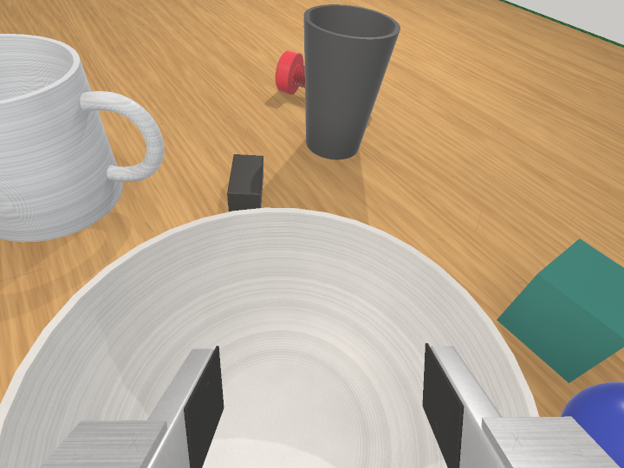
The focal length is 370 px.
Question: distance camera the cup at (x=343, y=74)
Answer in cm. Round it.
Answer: It's roughly 25 cm from the lens.

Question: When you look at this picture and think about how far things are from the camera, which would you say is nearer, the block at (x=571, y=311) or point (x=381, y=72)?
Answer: Pretty sure it's the block at (x=571, y=311).

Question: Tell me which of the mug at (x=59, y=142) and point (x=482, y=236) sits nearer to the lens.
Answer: Closer: the mug at (x=59, y=142)

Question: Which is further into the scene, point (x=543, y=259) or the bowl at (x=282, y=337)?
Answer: I'd go with point (x=543, y=259).

